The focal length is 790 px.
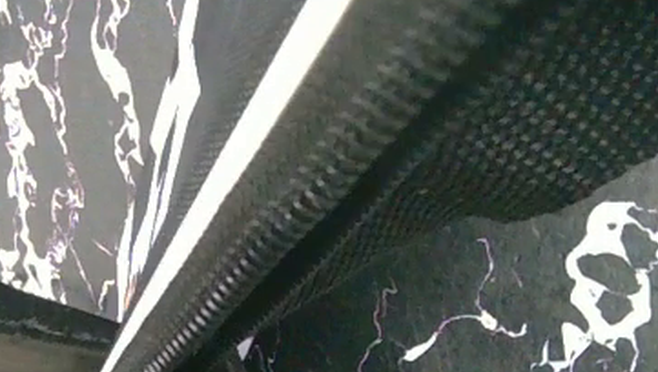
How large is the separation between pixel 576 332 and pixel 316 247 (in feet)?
0.615

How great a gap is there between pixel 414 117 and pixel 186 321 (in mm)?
42

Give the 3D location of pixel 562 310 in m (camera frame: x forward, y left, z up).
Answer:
(0.246, -0.068, -0.038)

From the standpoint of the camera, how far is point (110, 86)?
0.347 m

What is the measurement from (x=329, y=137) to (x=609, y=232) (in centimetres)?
18.2

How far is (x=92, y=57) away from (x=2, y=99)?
0.292ft

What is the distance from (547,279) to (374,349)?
7.6 cm

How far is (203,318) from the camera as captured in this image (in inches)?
3.51

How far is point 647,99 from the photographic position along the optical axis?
0.227 ft

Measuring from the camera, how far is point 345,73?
0.063m

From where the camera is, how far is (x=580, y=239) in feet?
0.775

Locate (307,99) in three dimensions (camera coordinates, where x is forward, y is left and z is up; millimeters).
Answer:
(67, 2, 7)

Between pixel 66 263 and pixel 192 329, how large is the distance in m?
0.347

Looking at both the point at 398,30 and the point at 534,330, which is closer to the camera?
the point at 398,30

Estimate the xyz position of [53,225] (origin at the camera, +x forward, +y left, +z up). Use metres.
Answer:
(0.411, 0.149, -0.021)

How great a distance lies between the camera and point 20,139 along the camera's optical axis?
0.407 metres

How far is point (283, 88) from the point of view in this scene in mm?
71

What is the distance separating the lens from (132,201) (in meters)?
0.361

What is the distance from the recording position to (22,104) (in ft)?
1.295

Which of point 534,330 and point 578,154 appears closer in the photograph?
point 578,154
